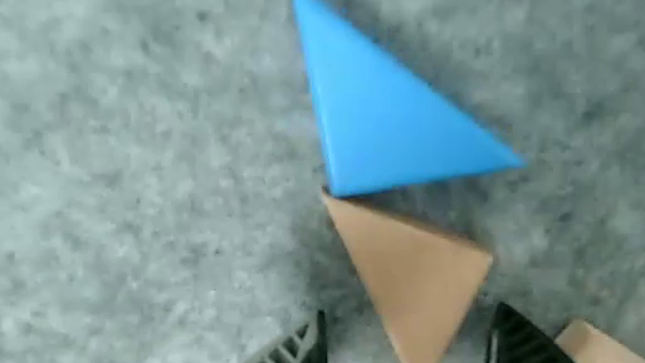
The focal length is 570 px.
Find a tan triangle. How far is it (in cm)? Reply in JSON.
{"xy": [418, 279], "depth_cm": 10.6}
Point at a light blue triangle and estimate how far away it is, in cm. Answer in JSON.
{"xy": [379, 122], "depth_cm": 9.5}
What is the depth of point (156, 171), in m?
0.104
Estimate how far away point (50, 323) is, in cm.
11.3
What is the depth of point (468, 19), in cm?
9.9
